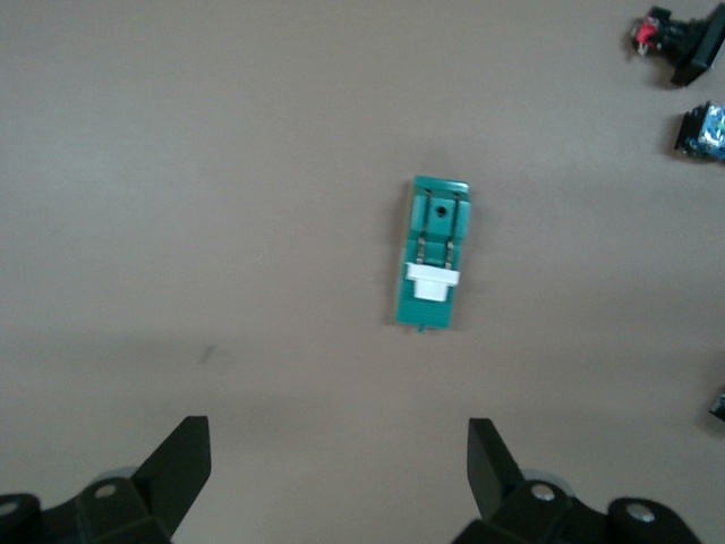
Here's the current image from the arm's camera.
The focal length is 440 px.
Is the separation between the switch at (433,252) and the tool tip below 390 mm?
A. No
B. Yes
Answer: B
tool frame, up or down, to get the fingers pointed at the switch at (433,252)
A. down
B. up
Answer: B
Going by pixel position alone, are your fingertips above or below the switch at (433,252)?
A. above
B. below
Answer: B
